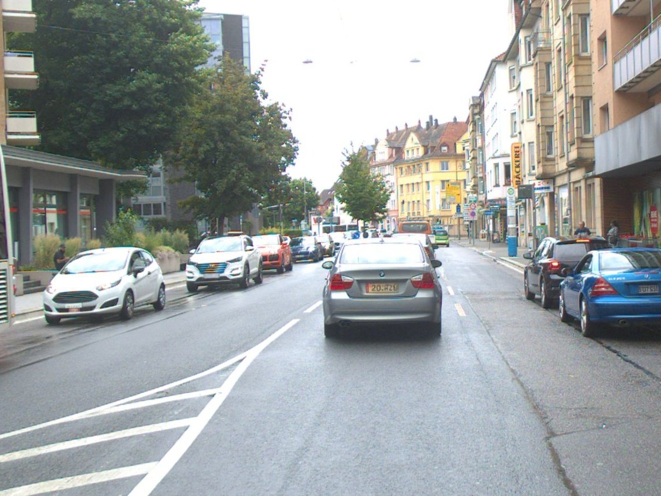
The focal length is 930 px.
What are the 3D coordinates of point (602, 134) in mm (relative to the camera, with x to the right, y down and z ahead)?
(9482, -3769, 31518)

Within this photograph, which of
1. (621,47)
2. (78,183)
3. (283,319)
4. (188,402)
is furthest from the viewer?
(78,183)

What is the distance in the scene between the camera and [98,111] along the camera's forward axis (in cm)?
5314

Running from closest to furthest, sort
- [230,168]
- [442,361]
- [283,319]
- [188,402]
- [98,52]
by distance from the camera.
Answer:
[188,402] → [442,361] → [283,319] → [98,52] → [230,168]

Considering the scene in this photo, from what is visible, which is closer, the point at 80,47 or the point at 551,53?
the point at 551,53

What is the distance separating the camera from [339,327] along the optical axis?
13161mm

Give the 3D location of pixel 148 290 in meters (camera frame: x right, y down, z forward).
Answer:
(-3.95, 0.89, 20.86)

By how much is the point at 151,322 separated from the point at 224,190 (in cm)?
3916

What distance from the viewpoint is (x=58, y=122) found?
56.1m

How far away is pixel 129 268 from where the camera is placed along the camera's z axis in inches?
835

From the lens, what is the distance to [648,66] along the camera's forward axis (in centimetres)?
2762

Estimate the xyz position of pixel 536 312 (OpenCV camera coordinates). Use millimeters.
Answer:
(3905, 1177, 17355)

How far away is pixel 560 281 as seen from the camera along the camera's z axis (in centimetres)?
1848

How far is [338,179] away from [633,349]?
46877mm

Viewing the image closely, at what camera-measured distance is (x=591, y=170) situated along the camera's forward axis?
126 ft

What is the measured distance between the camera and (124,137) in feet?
173

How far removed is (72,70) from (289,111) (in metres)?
17.9

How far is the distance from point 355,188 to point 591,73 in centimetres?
2331

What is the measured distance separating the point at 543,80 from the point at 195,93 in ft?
70.0

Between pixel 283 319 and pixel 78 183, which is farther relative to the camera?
pixel 78 183

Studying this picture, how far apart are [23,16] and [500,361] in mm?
39593

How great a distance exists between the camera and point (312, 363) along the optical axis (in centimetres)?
1123

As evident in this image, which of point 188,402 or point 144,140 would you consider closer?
point 188,402
